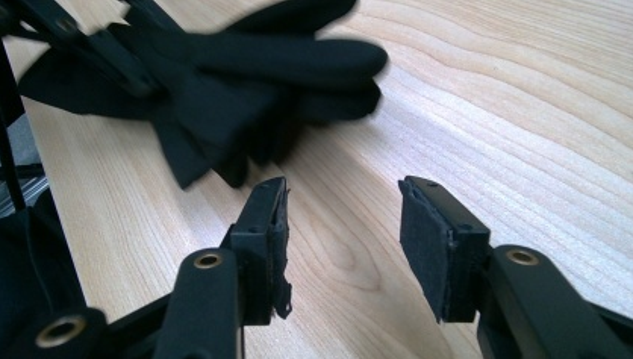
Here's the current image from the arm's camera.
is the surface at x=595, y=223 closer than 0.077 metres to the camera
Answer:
Nope
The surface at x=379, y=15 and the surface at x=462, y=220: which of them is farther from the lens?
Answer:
The surface at x=379, y=15
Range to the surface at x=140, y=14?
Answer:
0.165 metres
